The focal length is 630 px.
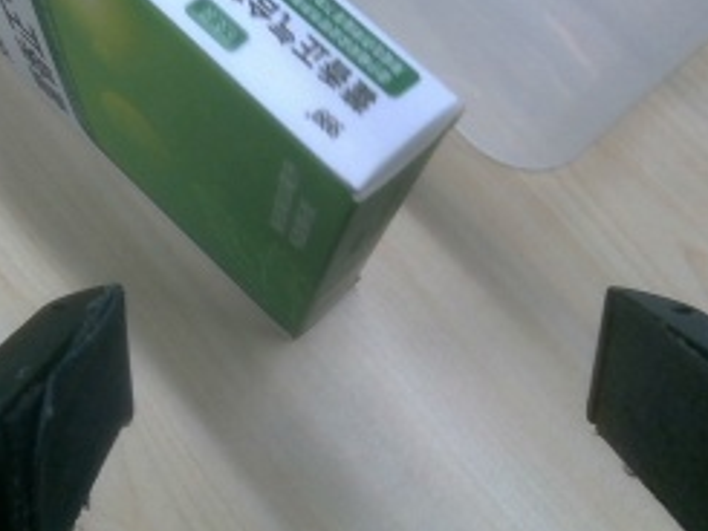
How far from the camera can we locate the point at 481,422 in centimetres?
18.8

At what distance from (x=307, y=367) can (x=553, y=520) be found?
82 mm

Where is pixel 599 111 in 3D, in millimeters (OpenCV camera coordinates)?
(91, -58, 244)

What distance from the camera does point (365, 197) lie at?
0.325 ft

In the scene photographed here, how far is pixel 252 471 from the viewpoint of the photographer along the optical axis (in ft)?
0.550

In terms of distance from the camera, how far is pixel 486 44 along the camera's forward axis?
24.4cm

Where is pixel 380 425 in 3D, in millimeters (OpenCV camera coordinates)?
(7, 46, 181)

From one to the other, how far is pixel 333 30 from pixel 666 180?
0.584ft

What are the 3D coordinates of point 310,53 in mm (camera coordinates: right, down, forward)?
(-7, -34, 102)

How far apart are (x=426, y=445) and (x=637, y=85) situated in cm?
16.7

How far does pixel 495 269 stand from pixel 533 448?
0.186 ft

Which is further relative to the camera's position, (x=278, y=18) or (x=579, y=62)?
(x=579, y=62)

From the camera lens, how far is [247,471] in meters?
0.167

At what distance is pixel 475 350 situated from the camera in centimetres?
19.6

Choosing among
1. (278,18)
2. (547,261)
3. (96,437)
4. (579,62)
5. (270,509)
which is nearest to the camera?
(96,437)

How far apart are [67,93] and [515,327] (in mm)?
150

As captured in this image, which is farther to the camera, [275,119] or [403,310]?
[403,310]

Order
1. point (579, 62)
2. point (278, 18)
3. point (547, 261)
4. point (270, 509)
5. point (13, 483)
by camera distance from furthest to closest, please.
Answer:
point (579, 62)
point (547, 261)
point (270, 509)
point (278, 18)
point (13, 483)

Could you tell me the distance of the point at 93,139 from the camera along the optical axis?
18.5 cm

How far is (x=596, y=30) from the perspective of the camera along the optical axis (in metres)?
0.260

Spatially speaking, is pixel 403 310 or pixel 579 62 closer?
pixel 403 310

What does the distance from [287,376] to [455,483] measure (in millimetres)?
56

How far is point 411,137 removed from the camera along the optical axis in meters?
0.102
